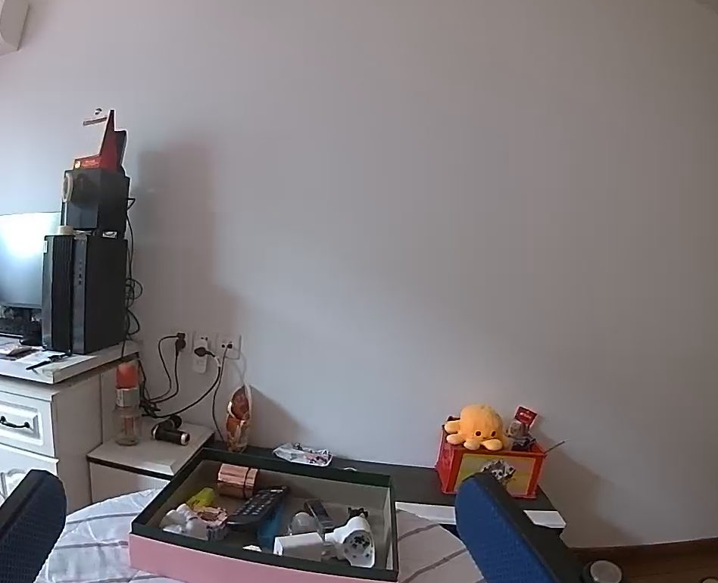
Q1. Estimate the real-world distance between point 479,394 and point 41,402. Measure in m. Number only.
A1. 1.364

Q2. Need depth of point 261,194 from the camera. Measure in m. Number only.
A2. 1.536

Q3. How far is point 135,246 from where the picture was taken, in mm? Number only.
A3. 1535

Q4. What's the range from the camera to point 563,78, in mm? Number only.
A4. 1542

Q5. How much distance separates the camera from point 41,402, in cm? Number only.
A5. 99.1

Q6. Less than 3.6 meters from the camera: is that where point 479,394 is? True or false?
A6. True.

